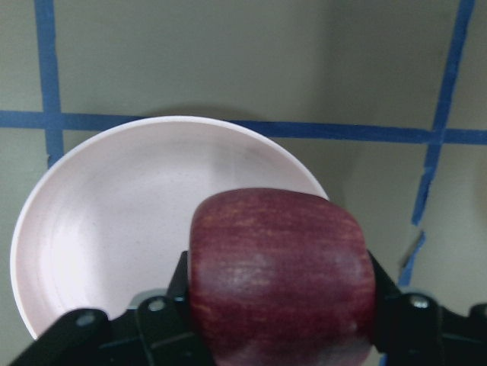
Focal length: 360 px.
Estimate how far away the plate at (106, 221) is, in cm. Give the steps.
True span: about 16.3 cm
Edges: (10, 280), (262, 136)
Apparent span = sqrt((262 - 10)^2 + (280 - 136)^2) = 290 px
Depth = focal length * true span / apparent span = 360 * 16.3 / 290 = 20.2 cm
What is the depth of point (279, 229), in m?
0.135
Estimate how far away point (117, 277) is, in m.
0.231
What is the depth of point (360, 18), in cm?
20.5
